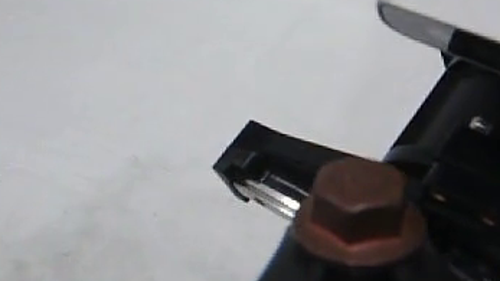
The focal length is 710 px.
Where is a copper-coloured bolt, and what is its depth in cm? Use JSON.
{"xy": [350, 247], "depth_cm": 10.4}
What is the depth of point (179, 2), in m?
0.765
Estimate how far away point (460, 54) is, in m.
0.137
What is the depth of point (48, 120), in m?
0.534
